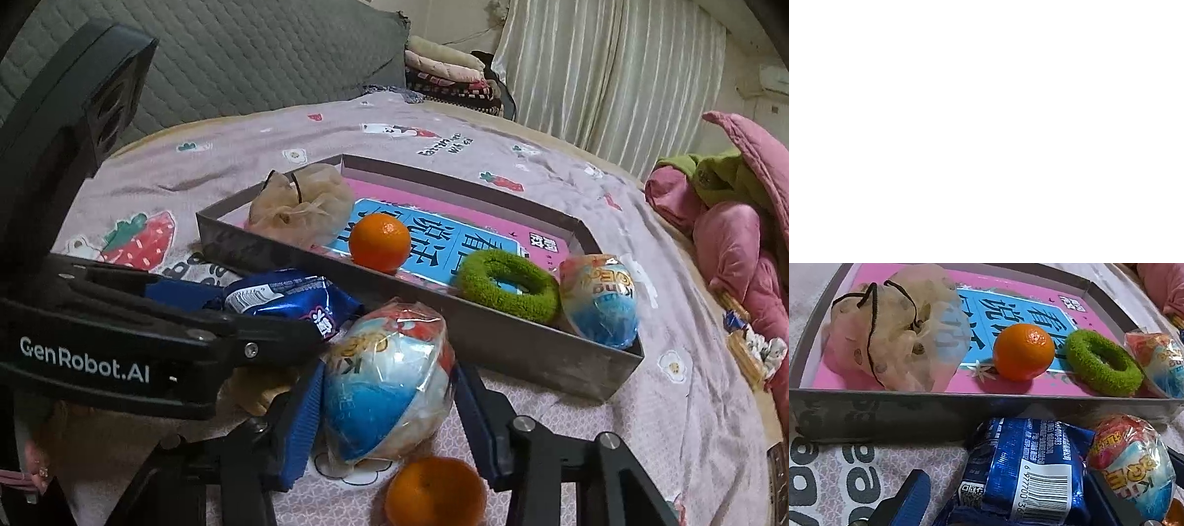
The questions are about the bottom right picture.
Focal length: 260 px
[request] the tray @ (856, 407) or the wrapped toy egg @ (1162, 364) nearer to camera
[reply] The tray is closer to the camera.
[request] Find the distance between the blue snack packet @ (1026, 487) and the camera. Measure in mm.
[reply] Depth: 96 millimeters.
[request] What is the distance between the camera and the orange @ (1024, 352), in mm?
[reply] The orange @ (1024, 352) sits about 149 millimeters away.
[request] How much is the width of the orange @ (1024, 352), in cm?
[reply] The orange @ (1024, 352): about 3.9 centimeters.
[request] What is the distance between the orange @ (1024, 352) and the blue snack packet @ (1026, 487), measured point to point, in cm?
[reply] I'd say 8.2 centimeters.
